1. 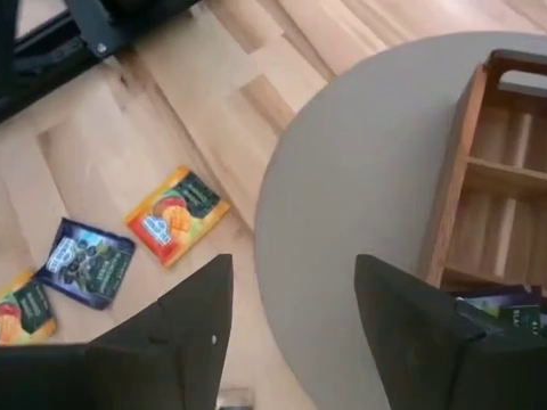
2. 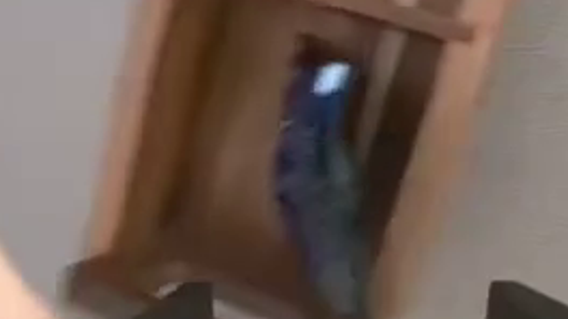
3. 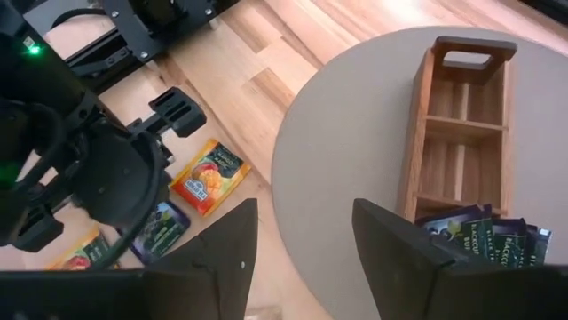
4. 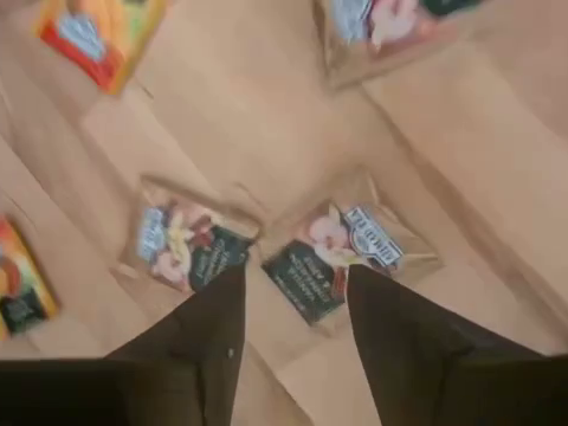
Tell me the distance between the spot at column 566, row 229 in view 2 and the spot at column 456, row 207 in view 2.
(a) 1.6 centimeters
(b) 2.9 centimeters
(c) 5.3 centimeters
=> (b) 2.9 centimeters
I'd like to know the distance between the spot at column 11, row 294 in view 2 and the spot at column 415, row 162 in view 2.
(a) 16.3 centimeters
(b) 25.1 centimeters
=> (a) 16.3 centimeters
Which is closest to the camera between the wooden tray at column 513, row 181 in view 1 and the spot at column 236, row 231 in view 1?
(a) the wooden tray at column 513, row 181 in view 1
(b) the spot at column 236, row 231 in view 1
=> (a) the wooden tray at column 513, row 181 in view 1
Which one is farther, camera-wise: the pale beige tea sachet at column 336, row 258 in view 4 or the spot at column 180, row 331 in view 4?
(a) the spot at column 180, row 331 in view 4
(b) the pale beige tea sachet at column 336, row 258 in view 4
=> (b) the pale beige tea sachet at column 336, row 258 in view 4
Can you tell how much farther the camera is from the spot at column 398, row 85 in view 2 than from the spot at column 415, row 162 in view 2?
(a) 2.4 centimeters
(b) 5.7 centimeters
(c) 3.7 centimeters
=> (c) 3.7 centimeters
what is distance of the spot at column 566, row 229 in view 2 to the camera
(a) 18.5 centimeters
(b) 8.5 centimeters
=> (a) 18.5 centimeters
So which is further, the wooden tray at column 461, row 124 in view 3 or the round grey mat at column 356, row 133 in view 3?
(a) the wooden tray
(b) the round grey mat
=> (b) the round grey mat
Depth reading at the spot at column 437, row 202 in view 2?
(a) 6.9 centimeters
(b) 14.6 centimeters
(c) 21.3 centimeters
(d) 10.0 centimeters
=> (b) 14.6 centimeters
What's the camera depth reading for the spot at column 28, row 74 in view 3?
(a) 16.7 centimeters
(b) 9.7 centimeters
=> (a) 16.7 centimeters
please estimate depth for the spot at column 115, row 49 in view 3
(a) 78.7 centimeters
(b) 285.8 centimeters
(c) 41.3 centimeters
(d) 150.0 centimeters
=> (c) 41.3 centimeters
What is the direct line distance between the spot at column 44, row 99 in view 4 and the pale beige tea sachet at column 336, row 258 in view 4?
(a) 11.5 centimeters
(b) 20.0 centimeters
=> (b) 20.0 centimeters
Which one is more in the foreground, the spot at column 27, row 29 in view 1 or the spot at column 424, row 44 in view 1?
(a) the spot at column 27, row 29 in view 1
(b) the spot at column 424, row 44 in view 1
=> (b) the spot at column 424, row 44 in view 1
